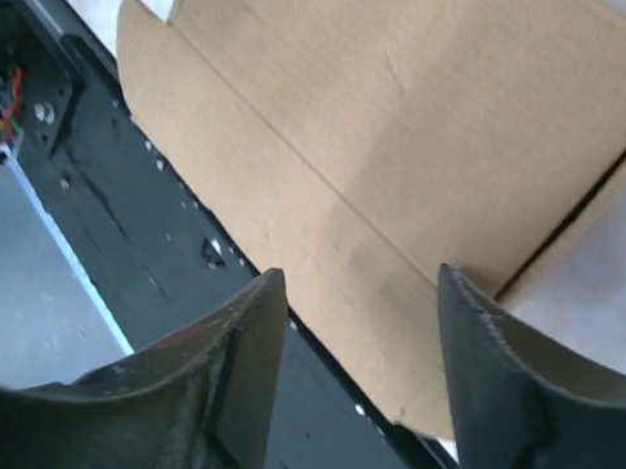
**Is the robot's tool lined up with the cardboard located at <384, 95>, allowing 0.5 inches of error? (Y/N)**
N

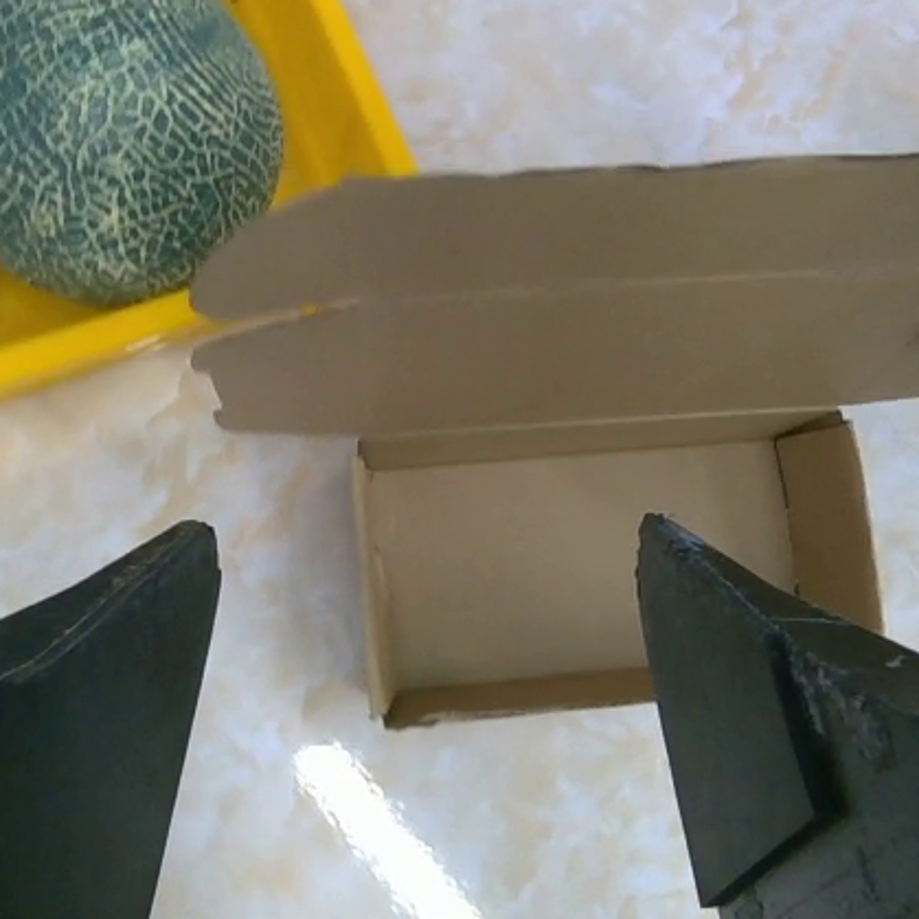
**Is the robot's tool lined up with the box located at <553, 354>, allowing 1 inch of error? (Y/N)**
N

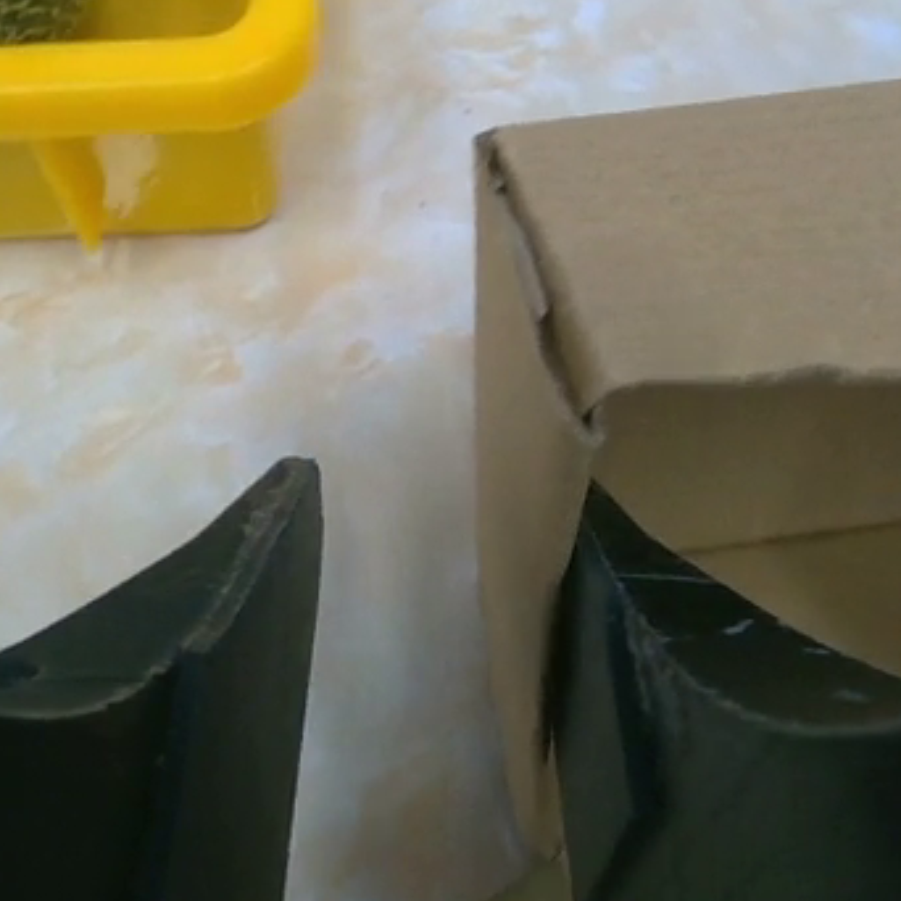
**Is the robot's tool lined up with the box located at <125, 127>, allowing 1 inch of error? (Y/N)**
N

